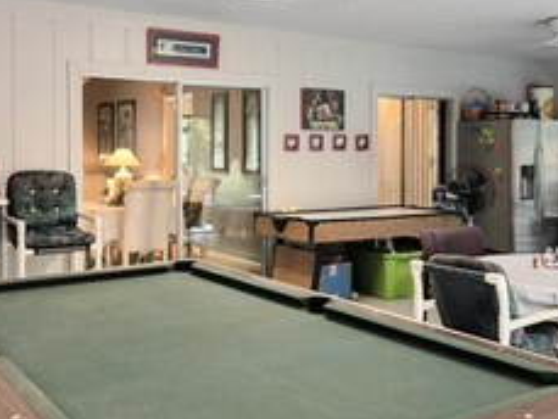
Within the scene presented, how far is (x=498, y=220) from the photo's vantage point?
27.2 ft

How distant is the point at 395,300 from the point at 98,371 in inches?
187

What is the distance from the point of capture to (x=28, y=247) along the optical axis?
5022 millimetres

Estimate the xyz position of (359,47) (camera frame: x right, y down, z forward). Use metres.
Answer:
(0.91, -1.84, 7.52)

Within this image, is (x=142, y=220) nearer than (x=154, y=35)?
No

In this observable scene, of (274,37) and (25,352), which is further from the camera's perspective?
(274,37)

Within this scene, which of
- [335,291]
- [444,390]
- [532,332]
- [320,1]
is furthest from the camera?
[335,291]

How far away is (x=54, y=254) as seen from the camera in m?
5.20

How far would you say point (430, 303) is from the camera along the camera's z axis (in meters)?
5.24

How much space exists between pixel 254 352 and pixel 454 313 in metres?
1.65

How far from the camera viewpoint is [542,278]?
373 centimetres

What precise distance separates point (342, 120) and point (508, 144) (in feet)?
6.98

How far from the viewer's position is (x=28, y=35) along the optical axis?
18.0 ft

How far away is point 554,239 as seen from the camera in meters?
8.73

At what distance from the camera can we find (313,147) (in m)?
7.35

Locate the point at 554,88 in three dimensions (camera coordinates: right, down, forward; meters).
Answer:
(4.01, -1.77, 9.68)

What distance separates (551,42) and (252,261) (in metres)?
3.99

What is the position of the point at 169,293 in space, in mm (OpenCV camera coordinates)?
(-492, 367, 3187)

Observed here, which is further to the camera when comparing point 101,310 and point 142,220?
point 142,220

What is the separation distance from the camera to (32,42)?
5.51 m

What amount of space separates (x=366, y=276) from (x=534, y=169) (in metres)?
2.91

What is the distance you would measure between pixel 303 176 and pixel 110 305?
4.52 meters

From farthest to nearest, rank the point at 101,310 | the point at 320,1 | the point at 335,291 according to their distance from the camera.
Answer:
the point at 335,291 > the point at 320,1 > the point at 101,310
